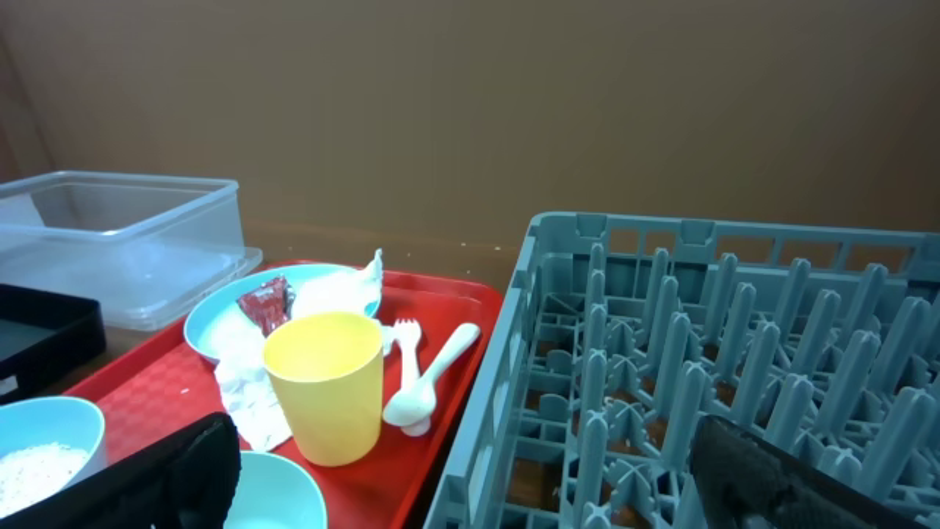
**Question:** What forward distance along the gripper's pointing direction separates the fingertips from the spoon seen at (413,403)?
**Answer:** 19.6 centimeters

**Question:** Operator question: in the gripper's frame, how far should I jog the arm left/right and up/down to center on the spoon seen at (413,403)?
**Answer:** 3.9 centimeters to the left and 16.2 centimeters down

